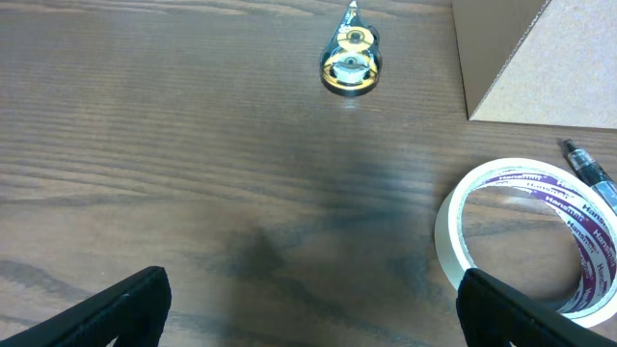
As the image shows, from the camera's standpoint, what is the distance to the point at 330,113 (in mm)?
229

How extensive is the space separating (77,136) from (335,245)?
0.205 meters

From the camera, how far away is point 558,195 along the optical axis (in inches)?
7.04

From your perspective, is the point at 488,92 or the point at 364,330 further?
the point at 488,92

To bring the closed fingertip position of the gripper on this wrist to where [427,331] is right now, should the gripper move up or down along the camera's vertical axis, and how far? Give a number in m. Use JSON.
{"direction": "down", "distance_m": 0.049}

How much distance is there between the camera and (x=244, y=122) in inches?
9.01

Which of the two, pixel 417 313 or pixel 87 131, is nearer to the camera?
pixel 417 313

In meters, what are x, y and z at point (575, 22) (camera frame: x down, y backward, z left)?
(-0.069, -0.142, -0.121)

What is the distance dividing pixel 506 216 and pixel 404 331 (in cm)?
9.3

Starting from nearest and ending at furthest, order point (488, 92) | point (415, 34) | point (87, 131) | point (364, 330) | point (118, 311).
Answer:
point (118, 311) < point (364, 330) < point (488, 92) < point (87, 131) < point (415, 34)

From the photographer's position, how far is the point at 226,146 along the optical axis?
0.221 m

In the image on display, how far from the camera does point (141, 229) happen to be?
19.6 centimetres

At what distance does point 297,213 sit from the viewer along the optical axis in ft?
0.644

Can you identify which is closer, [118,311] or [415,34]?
[118,311]

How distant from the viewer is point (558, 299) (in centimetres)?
16.7

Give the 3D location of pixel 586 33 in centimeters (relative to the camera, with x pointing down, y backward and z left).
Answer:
(-6.7, -14.8, -13.1)

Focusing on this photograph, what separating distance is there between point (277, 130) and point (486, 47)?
0.153m

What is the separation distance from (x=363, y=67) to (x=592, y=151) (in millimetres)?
163

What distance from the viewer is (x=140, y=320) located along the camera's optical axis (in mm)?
82

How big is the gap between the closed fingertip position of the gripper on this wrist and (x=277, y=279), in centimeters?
9.0

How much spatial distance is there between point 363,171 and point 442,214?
55mm

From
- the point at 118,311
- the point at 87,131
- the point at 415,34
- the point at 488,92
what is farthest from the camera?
the point at 415,34

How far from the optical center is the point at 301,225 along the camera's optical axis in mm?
193

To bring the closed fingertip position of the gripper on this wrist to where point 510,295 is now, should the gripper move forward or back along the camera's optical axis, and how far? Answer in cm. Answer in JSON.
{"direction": "back", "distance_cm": 2.1}

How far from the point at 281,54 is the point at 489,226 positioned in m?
0.198

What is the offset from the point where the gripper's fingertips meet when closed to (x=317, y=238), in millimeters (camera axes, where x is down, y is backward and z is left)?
(5, -94, -5)

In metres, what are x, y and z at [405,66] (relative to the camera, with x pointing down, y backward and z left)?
(-0.085, -0.246, -0.074)
